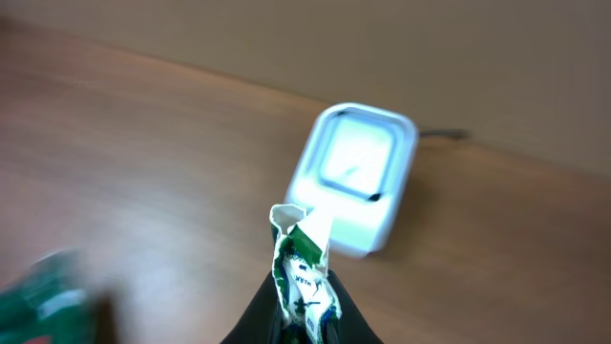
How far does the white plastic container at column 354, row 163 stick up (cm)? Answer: 9.0 cm
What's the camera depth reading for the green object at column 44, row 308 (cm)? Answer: 24.7 cm
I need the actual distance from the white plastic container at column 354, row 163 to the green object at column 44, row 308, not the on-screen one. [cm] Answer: 28.6 cm
